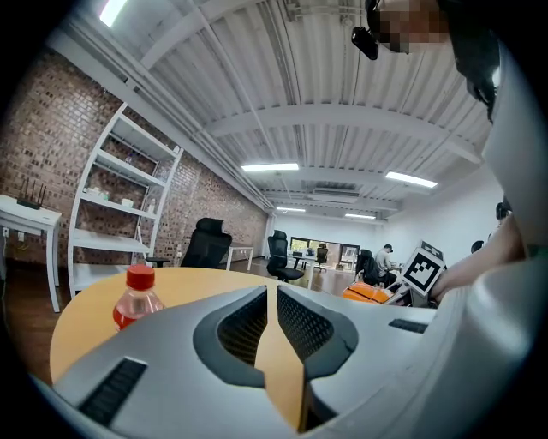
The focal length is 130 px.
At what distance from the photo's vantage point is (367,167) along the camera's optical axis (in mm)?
2475

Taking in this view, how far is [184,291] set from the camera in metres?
0.431

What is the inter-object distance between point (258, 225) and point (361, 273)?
424.9 centimetres

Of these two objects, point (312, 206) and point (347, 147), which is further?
point (312, 206)

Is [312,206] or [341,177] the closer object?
[341,177]

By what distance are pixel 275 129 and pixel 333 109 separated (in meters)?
1.074

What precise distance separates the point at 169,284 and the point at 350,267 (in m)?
6.068

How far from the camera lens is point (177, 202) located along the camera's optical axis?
2.072m

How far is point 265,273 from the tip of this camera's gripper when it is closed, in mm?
3618

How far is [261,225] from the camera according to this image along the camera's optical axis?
5.879m

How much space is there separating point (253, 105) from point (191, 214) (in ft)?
7.555

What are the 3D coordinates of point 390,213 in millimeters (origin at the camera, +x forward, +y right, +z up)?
(4009, 4565, 206)

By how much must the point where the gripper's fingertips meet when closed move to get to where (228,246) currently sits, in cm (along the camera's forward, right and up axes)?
(101.7, -41.1, -20.3)

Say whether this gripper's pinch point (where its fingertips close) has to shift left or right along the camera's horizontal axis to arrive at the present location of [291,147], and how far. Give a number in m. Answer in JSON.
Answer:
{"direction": "right", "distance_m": 0.387}

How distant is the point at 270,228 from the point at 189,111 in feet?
15.968

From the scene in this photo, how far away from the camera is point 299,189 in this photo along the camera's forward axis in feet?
14.451

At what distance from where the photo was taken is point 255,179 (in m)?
4.188

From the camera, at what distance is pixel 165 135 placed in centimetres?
156.8

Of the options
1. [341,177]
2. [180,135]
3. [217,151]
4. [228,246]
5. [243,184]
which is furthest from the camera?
[243,184]

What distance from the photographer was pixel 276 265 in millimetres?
2146

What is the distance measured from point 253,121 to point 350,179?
2.436m

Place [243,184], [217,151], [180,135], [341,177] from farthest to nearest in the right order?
[243,184] > [341,177] > [217,151] > [180,135]

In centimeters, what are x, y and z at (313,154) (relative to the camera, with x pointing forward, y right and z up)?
(255.9, 89.1, 137.5)

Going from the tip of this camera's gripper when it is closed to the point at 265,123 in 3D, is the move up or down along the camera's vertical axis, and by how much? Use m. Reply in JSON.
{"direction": "up", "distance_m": 1.466}

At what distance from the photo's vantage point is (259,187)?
483.2 centimetres

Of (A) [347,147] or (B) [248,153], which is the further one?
(B) [248,153]

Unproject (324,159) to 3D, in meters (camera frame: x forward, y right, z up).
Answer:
(2.625, 1.149, 1.325)
